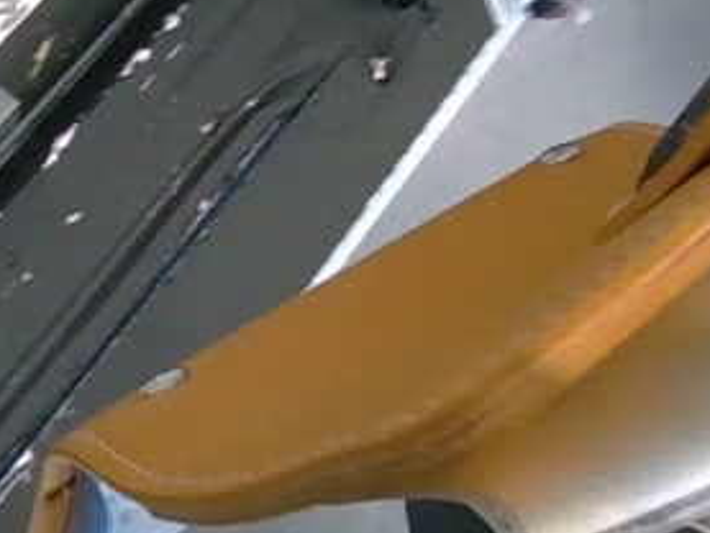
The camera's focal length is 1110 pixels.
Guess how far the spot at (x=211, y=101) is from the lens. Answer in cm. 34.1 cm
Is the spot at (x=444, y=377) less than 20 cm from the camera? Yes
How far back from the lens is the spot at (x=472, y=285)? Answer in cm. 11.8 cm
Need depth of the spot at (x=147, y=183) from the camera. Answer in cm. 32.9 cm
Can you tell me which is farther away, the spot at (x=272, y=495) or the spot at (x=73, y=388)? The spot at (x=73, y=388)
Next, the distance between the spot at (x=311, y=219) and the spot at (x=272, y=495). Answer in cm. 29.6 cm
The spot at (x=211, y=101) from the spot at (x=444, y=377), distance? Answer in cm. 25.6 cm
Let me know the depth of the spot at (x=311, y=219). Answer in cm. 39.1 cm
